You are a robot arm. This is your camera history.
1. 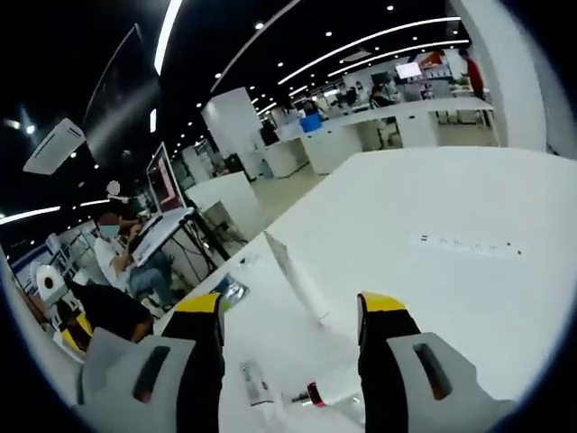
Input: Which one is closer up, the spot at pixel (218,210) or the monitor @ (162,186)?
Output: The monitor @ (162,186)
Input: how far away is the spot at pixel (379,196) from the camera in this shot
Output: 20.7 inches
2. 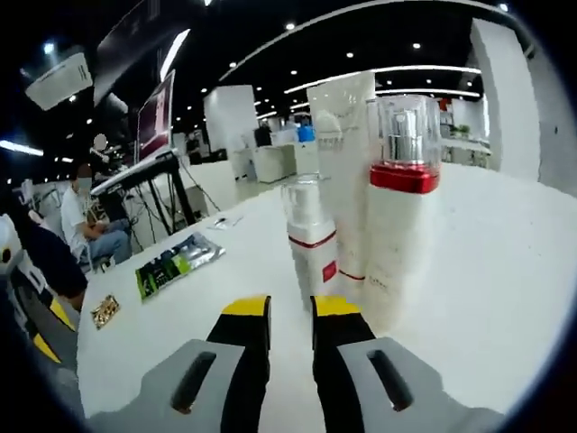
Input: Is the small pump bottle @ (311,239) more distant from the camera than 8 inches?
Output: No
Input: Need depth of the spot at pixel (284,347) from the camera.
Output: 5.0 inches
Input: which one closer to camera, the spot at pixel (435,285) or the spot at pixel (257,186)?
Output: The spot at pixel (435,285)
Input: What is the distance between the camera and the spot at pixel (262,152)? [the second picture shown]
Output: 139.2 inches
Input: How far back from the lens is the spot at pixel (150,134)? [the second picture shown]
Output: 18.1 inches
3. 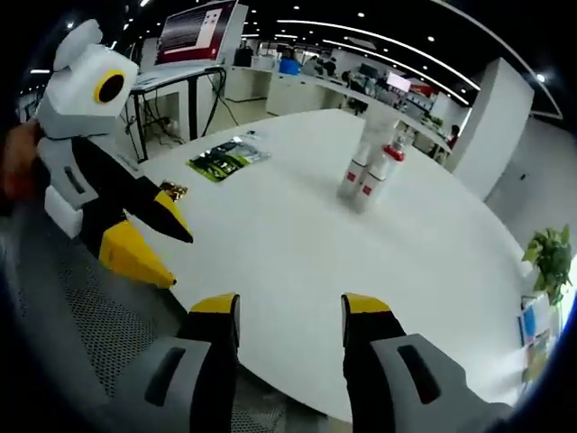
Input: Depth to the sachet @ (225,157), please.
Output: 14.8 inches
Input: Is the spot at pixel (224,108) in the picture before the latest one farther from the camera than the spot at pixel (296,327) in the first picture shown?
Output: Yes
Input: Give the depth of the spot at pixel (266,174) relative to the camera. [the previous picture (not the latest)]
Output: 145.9 inches
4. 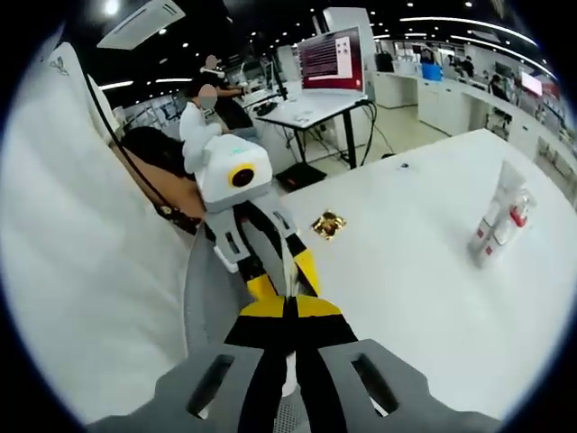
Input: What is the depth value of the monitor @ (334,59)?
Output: 18.4 inches
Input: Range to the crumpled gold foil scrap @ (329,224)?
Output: 16.0 inches
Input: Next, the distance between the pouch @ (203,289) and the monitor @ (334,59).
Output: 27.6 inches
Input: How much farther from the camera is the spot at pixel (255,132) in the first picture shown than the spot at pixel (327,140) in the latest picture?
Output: 78.9 inches
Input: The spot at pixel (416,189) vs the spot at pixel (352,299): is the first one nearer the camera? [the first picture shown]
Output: No
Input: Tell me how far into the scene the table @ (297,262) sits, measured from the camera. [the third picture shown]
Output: 9.6 inches
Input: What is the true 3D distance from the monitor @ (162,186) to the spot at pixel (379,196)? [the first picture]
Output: 29.6 inches
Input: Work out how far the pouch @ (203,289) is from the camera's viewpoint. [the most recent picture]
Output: 7.7 inches
